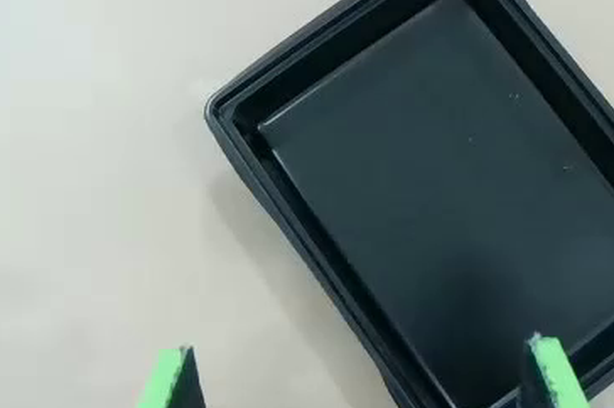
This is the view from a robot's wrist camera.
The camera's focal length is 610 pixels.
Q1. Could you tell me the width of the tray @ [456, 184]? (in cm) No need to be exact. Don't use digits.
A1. thirteen centimetres

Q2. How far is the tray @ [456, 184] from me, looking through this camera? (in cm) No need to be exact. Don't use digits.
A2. twenty-six centimetres

